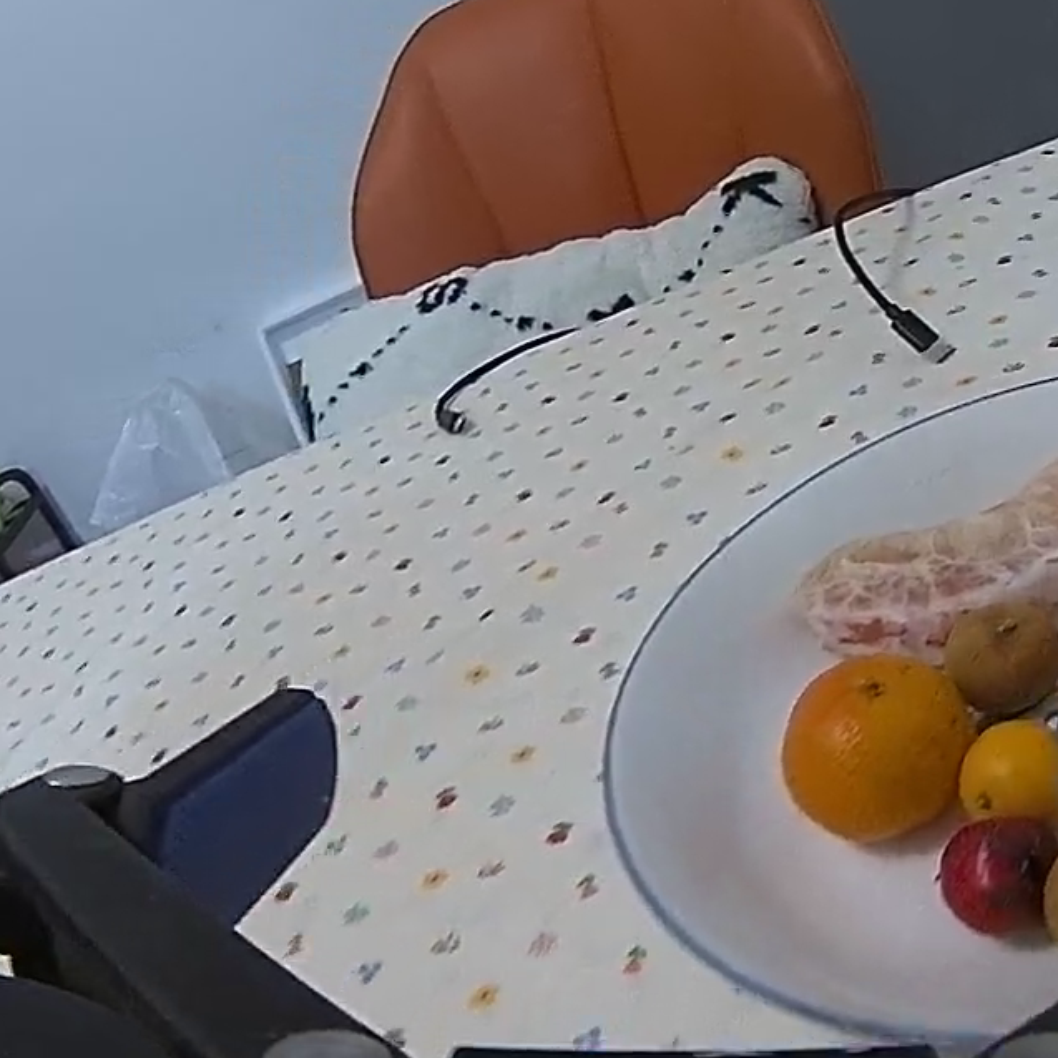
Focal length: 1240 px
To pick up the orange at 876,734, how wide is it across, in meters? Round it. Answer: Approximately 0.04 meters.
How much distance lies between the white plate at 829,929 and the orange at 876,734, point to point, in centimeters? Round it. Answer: Approximately 4 centimeters.
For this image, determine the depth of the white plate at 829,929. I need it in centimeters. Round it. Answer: Approximately 24 centimeters.
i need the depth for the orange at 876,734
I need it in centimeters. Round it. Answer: Approximately 25 centimeters.
